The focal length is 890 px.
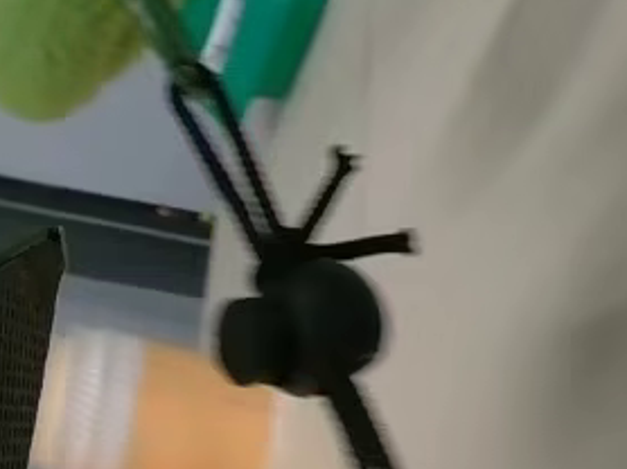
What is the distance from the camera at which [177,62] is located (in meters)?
0.125

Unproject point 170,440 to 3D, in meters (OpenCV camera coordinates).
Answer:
(-0.062, 0.089, 0.385)

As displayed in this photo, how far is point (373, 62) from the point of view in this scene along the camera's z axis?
363 mm

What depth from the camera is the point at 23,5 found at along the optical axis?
13.5cm

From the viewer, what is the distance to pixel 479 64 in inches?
9.71

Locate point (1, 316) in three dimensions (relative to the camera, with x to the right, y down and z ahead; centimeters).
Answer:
(-2.9, 0.8, 8.1)

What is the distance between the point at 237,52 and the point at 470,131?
0.284 meters

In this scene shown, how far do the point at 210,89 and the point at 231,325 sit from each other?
0.038 m

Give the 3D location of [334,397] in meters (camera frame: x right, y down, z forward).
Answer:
(0.002, 0.019, 0.105)

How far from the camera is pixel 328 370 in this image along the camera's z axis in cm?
10.4

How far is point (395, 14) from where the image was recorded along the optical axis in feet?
1.130

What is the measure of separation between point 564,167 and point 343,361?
0.331ft

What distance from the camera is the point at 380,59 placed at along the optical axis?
35.6 cm

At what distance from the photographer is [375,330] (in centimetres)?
10.8

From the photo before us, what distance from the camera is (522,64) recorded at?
0.218 meters
